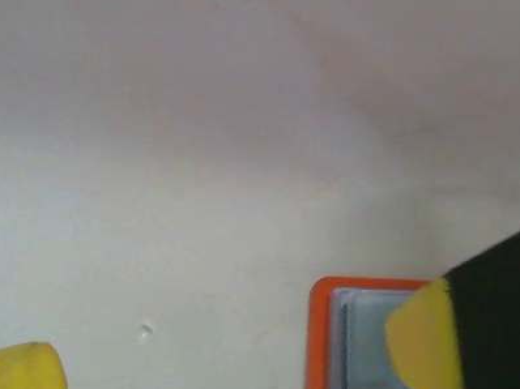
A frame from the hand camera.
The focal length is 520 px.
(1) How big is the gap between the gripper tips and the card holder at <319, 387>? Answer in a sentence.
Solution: The Euclidean distance from the gripper fingertips to the card holder at <319, 387> is 0.102 m.
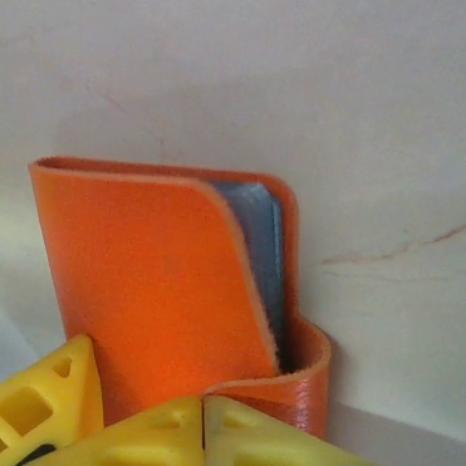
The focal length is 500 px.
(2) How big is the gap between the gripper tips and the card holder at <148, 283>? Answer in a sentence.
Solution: The Euclidean distance from the gripper fingertips to the card holder at <148, 283> is 0.031 m.
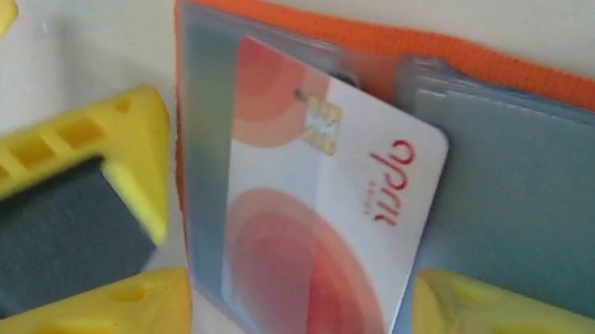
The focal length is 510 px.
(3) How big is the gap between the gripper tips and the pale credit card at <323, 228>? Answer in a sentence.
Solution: The Euclidean distance from the gripper fingertips to the pale credit card at <323, 228> is 0.029 m.
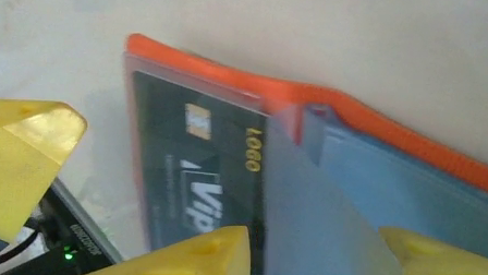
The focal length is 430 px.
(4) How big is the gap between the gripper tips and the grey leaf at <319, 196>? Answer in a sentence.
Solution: The Euclidean distance from the gripper fingertips to the grey leaf at <319, 196> is 0.024 m.
